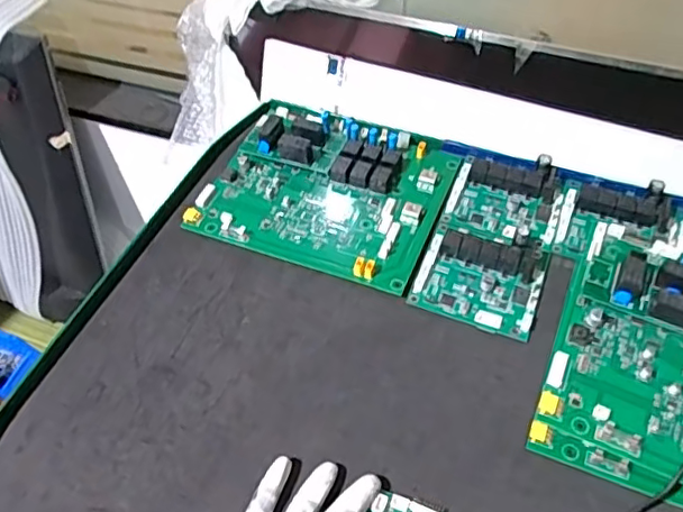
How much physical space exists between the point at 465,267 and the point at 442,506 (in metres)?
0.191

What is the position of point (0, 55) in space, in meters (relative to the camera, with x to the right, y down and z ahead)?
(-0.587, -0.345, 1.083)

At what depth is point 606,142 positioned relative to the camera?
0.831 meters

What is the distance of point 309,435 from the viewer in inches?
16.80

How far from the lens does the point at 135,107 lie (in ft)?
3.997

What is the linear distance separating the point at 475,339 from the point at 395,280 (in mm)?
78

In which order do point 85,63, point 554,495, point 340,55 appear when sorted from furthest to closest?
1. point 85,63
2. point 340,55
3. point 554,495

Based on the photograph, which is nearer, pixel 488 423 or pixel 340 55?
pixel 488 423

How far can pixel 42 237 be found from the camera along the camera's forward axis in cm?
136.1

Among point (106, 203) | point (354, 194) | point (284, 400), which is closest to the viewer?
point (284, 400)

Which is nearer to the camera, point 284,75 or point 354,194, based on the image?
point 354,194

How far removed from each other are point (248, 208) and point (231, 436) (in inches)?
8.17

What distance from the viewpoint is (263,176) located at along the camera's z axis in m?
0.579

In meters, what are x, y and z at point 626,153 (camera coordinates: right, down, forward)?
(0.374, -0.135, 0.825)

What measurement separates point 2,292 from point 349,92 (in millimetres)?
1047

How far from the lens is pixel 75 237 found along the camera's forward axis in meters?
1.359

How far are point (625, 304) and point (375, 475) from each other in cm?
20.7

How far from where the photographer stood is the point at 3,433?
1.405ft

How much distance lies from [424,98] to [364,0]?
16.5 centimetres

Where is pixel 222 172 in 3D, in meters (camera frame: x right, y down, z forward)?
(-0.109, -0.077, 0.580)

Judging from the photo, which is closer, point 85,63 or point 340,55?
point 340,55

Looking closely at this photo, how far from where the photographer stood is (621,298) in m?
0.435

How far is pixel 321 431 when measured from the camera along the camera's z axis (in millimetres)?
428
